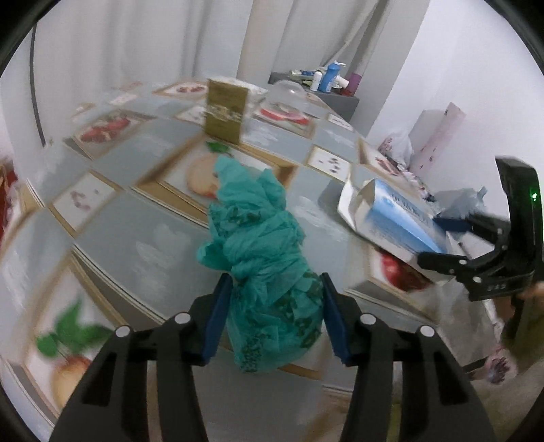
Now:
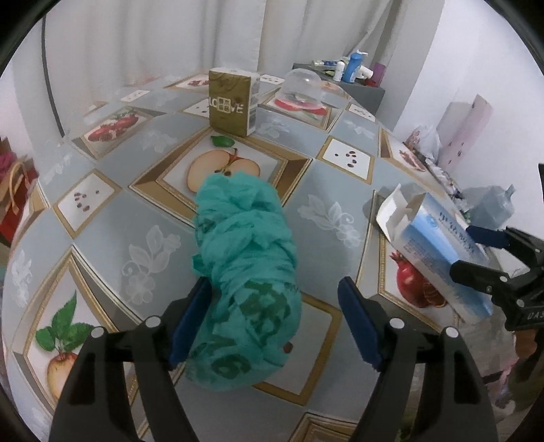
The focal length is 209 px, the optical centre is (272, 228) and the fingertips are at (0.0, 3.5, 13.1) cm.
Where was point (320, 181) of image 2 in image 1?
[308, 185]
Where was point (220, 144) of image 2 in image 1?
[215, 150]
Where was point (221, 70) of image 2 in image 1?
[219, 79]
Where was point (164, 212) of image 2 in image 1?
[170, 211]
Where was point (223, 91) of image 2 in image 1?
[221, 100]
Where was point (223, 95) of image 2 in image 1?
[221, 104]
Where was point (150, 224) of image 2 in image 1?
[156, 223]
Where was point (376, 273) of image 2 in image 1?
[363, 262]
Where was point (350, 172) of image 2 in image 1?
[334, 177]
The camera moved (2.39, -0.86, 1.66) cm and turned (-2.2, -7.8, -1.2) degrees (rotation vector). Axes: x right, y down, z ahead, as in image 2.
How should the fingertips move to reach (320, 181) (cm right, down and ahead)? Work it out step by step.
In image 1: (308, 185)
Lens distortion: small
With the camera's turn undone = (308, 185) rotated by (2.2, 7.8, 1.2) degrees = (340, 176)
Disparity in x = 340 - 320 = 20 px
Pixels from centre = 340 - 272 = 68 px
Depth = (focal length * move right - pixels from centre * move ahead) / disparity = (209 * 2.39 - 68 * 1.66) / 20 = (499.51 - 112.88) / 20 = 386.63 / 20 = 19.3 cm
Right of the camera ~ 4.6 cm
Down from the camera ~ -4.5 cm
Offset = (right, down, depth) - fingertips = (4.6, -4.5, 19.3) - (0.0, 3.5, 13.1) = (4.6, -8.0, 6.2) cm
Between the fingers? no
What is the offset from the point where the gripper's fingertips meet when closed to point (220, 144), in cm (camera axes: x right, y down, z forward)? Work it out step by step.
In image 1: (215, 150)
Lens distortion: small
With the camera's turn undone = (215, 150) rotated by (2.2, 7.8, 1.2) degrees = (246, 142)
Disparity in x = 246 - 220 = 26 px
Pixels from centre = 246 - 272 = -26 px
Depth = (focal length * move right - pixels from centre * move ahead) / disparity = (209 * 2.39 - (-26) * 1.66) / 26 = (499.51 - (-43.16)) / 26 = 542.67 / 26 = 20.9 cm
Right of the camera ~ -5.6 cm
Down from the camera ~ -9.1 cm
Offset = (right, down, depth) - fingertips = (-5.6, -9.1, 20.9) - (0.0, 3.5, 13.1) = (-5.6, -12.6, 7.8) cm
Between the fingers? no
